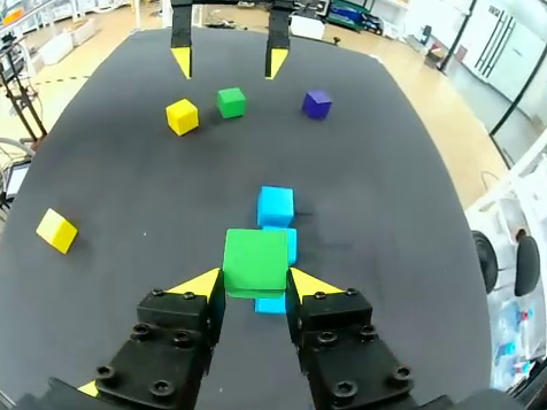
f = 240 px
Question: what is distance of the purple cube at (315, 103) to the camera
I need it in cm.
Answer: That's 32.6 centimetres.

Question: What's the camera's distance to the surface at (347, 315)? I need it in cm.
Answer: 7.0 centimetres from the camera.

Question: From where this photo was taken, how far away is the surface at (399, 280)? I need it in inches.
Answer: Depth: 9.4 inches.

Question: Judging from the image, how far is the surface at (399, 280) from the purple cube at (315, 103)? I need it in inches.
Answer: Best guess: 10.3 inches.

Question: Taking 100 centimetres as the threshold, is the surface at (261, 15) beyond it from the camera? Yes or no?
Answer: yes

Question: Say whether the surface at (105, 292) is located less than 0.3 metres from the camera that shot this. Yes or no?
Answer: yes

